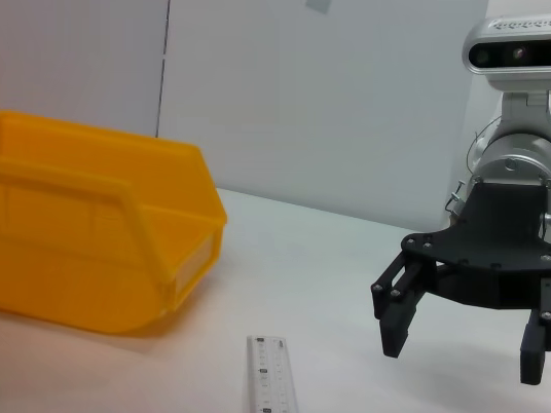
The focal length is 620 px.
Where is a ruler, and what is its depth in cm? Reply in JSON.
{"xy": [270, 376], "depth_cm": 43.0}
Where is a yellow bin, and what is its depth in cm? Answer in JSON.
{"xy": [93, 227], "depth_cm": 42.7}
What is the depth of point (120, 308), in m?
0.442
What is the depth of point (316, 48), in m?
0.800
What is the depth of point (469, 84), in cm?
77.6
